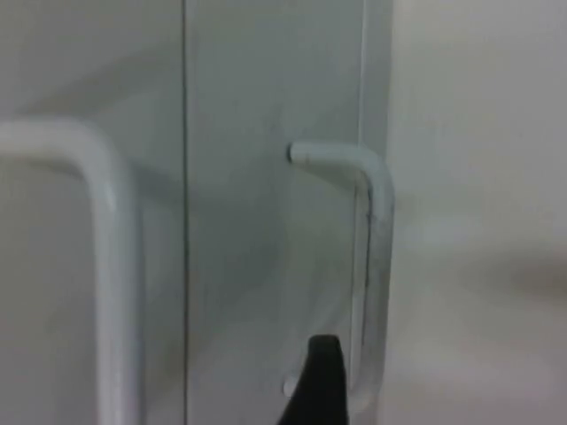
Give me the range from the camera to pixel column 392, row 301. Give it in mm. 196
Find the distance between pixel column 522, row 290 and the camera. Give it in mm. 170
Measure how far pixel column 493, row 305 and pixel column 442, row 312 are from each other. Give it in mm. 17
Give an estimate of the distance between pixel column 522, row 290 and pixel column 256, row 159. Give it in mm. 92
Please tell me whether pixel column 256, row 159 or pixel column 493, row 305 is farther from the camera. pixel column 493, row 305
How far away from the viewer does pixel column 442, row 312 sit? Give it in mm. 186
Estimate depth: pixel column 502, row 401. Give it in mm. 176
